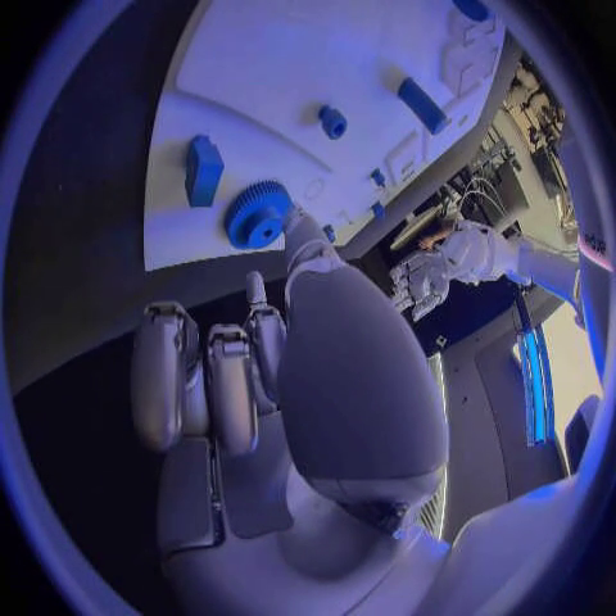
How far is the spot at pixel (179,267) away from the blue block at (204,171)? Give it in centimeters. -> 11.6cm
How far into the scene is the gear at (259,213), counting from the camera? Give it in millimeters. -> 123mm
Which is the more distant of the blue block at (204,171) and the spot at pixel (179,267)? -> the spot at pixel (179,267)
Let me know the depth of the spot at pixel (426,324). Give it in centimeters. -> 215.6cm
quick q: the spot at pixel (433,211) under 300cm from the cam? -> yes
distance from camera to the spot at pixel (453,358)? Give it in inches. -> 71.7in
